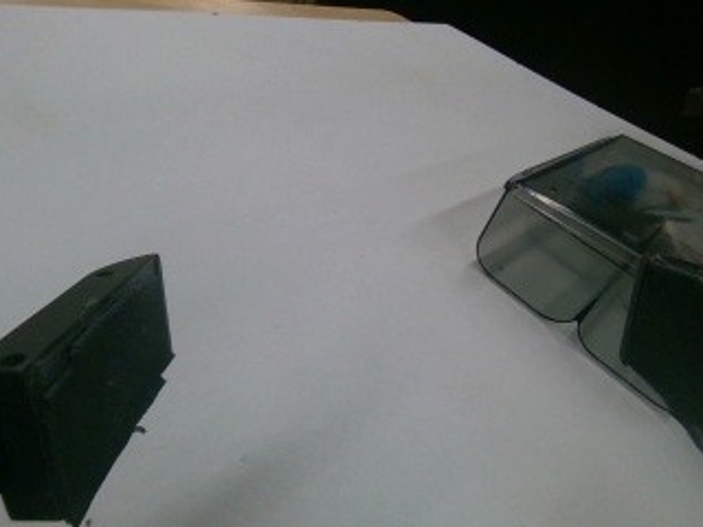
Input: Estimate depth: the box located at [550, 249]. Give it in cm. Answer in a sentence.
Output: The estimated depth of the box located at [550, 249] from the camera is 22.1 cm.
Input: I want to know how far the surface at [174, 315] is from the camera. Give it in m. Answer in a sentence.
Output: In camera coordinates, the surface at [174, 315] has a depth of 0.169 m.
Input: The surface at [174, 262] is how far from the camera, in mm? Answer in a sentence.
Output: The surface at [174, 262] lies at roughly 186 mm from the camera.
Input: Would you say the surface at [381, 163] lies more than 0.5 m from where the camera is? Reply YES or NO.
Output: NO
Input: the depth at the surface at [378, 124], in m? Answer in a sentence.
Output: The surface at [378, 124] is at a depth of 0.355 m.
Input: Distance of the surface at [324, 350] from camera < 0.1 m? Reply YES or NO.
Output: NO
